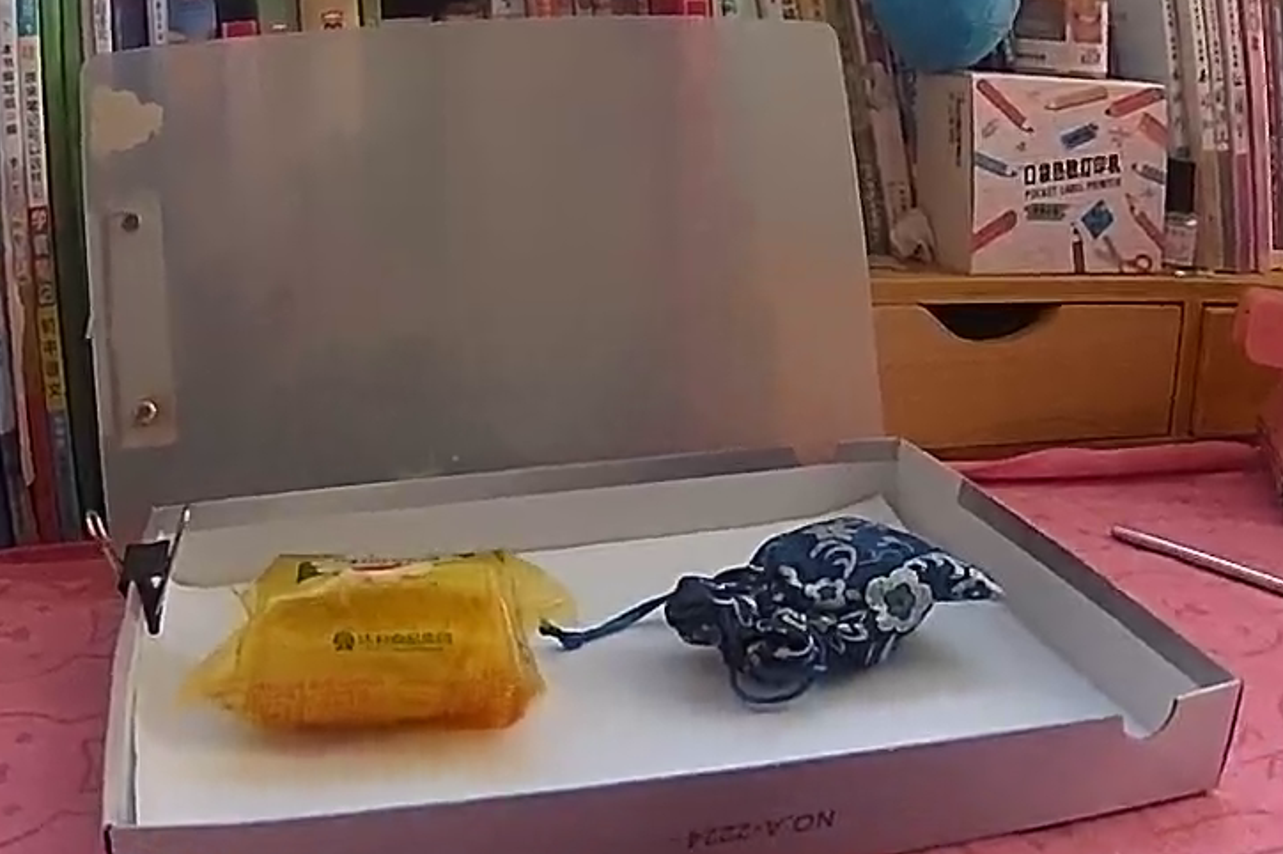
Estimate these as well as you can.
Q1. Suppose the yellow packet at pixel 381,665 gets bumped rightward in the photo. Does that move it toward the centre?
1) yes
2) no
A1. 1) yes

Q2. Is the yellow packet at pixel 381,665 closer to the image's right edge than to its left edge?
1) no
2) yes
A2. 1) no

